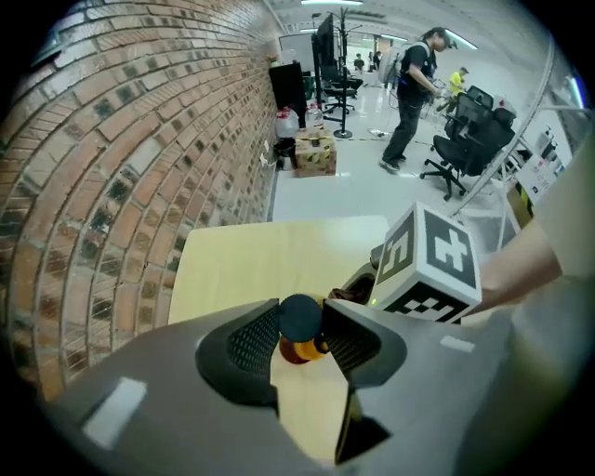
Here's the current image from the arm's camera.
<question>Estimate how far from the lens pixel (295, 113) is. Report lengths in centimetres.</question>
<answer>151.7 centimetres</answer>
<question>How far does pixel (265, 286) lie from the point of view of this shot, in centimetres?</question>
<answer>29.9 centimetres</answer>
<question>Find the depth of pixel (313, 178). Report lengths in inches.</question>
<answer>57.4 inches</answer>
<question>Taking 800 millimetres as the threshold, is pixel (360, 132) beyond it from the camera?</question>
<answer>Yes</answer>
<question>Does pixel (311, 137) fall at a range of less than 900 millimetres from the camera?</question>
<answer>No</answer>
